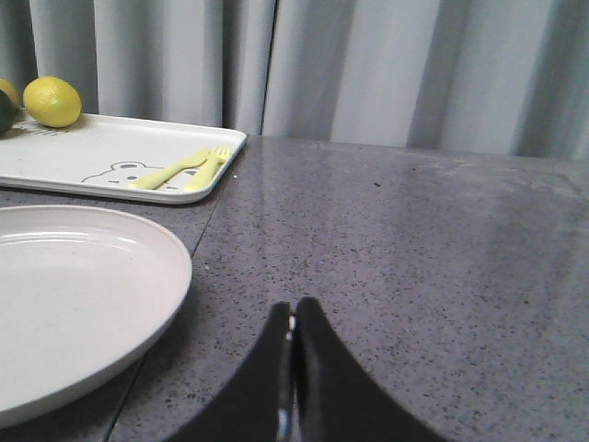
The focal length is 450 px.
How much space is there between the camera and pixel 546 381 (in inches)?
9.64

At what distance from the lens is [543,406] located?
22.8 cm

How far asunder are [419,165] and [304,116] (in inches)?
7.94

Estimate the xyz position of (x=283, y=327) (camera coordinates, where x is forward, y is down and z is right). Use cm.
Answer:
(9.7, 2.5, -0.2)

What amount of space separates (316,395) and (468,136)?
2.363 ft

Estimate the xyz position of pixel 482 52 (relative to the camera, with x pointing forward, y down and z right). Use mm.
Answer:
(670, -230, 280)

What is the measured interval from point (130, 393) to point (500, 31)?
0.67m

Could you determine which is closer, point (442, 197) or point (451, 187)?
point (442, 197)

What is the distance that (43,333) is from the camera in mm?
243

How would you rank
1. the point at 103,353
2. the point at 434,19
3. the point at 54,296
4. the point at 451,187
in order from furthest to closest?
the point at 434,19
the point at 451,187
the point at 54,296
the point at 103,353

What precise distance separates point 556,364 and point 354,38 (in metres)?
0.54

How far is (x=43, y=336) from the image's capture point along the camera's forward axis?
0.794 feet

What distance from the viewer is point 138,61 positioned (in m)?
0.69

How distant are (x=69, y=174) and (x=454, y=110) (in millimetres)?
556

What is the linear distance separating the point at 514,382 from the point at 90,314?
0.23m

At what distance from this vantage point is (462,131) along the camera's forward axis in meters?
0.72

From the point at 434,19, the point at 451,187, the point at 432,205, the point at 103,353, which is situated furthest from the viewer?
the point at 434,19

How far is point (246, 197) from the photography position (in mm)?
454

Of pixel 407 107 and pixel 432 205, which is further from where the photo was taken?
pixel 407 107

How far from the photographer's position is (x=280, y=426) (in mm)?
64

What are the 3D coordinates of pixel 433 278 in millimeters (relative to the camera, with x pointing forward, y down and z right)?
(336, 50, 104)

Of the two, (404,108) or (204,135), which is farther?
(404,108)

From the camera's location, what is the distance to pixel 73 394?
0.596ft
